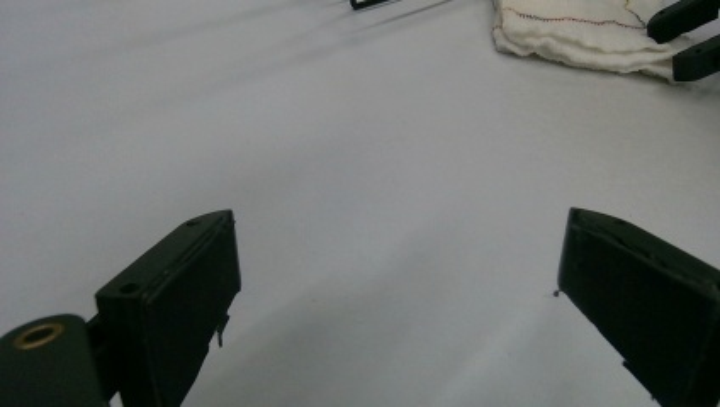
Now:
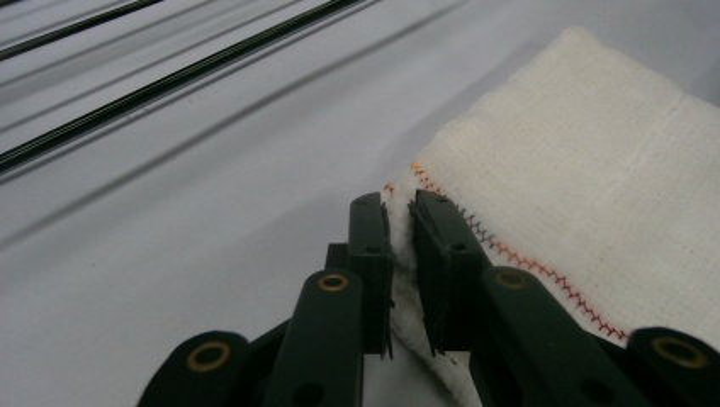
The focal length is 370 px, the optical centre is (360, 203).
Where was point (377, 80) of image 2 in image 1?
out of view
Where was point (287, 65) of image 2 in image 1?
out of view
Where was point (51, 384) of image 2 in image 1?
[417, 55]
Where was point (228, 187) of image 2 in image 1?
[455, 17]
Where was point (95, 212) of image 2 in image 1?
[407, 19]
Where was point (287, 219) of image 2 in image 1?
[483, 26]
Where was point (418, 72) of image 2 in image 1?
out of view
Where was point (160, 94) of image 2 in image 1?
out of view
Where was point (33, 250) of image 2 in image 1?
[389, 26]
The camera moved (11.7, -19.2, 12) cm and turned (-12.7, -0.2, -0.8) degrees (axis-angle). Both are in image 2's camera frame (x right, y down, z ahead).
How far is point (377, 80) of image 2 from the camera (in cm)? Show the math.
Same point in image 1: out of view, so can't triangulate
Depth ≈ 14.3 cm
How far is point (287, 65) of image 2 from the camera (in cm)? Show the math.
Same point in image 1: out of view, so can't triangulate
Depth ≈ 14.1 cm
